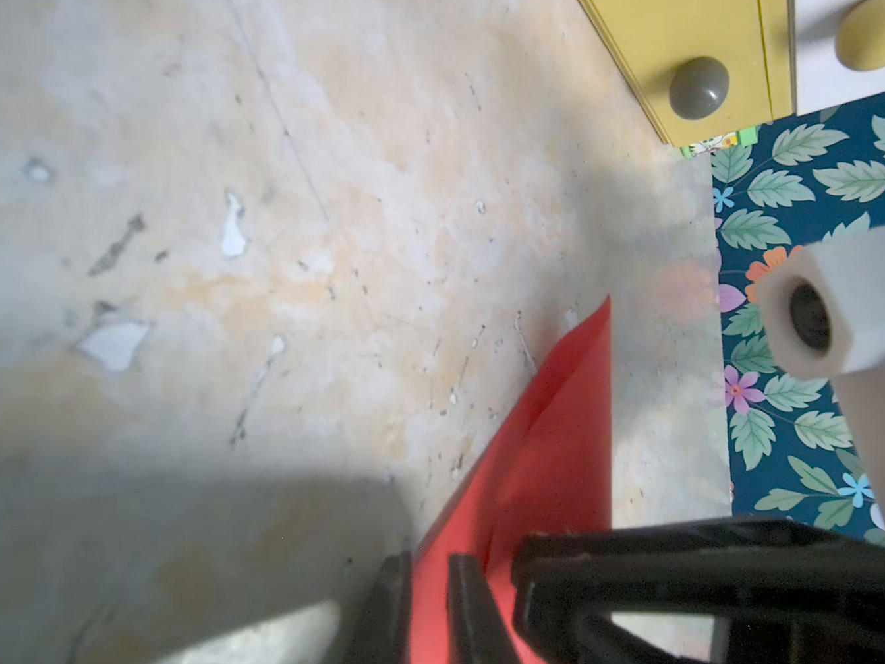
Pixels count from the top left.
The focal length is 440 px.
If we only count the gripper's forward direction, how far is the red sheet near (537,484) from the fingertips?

1.5 inches

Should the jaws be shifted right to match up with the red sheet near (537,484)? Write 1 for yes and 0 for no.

1

